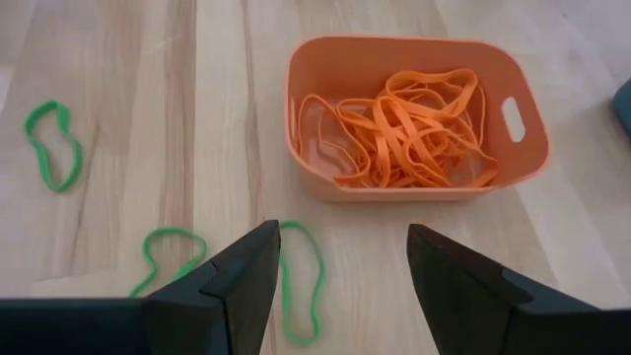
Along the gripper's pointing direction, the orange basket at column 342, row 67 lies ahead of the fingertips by 14.3 cm.
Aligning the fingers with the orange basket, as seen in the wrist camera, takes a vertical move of 5.1 cm up.
